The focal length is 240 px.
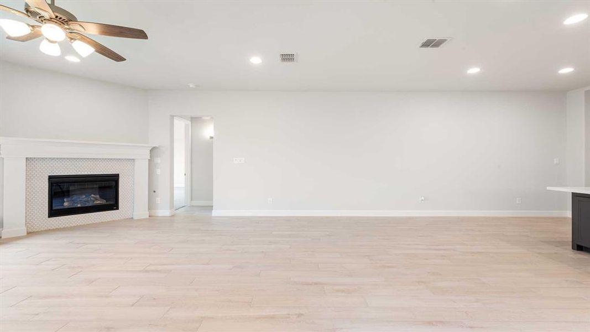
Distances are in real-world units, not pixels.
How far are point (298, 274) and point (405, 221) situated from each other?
3337 millimetres

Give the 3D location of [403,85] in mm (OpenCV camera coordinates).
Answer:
(2325, -1717, 5180)

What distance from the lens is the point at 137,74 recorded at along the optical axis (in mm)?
4594

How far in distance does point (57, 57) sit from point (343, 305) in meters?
5.41

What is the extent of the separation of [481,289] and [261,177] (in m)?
4.30

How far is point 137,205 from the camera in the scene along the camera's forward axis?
5.26 m

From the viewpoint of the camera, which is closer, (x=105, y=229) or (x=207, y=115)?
(x=105, y=229)

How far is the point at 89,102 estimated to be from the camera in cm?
491

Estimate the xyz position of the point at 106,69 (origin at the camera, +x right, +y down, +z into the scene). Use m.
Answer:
(-3.42, -1.75, 4.41)

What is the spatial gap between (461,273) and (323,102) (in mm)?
4184

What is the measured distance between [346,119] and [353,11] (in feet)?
10.1

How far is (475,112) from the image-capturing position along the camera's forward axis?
5629 mm

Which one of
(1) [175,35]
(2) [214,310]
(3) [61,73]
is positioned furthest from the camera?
(3) [61,73]

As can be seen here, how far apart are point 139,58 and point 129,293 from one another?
3490mm

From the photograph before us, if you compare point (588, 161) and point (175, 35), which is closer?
point (175, 35)

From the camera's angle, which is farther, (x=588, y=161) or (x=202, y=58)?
(x=588, y=161)

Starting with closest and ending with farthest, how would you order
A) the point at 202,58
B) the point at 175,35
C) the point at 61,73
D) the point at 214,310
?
the point at 214,310, the point at 175,35, the point at 202,58, the point at 61,73

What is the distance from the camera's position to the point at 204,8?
8.70 ft

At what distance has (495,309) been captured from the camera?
1.96 metres

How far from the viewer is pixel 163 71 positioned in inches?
175

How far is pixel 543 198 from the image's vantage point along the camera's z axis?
5.54 metres

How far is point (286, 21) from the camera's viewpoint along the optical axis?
288 cm

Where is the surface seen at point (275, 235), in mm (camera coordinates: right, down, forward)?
(-321, 1150, 4020)
